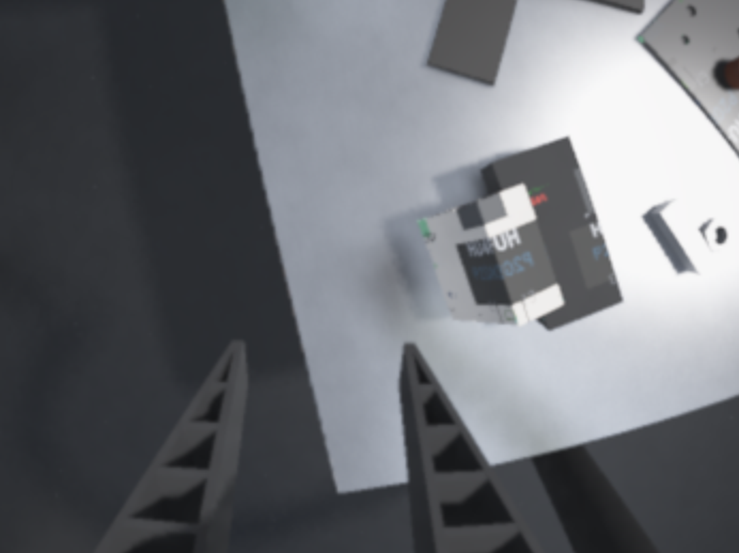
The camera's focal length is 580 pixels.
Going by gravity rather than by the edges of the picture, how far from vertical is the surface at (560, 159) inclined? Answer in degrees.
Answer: 90
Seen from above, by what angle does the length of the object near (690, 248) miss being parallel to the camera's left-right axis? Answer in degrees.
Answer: 52
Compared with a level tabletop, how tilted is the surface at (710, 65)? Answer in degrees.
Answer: 0
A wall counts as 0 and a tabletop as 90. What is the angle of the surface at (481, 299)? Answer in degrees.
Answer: 22
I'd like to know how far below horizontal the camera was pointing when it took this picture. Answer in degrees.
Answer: 83
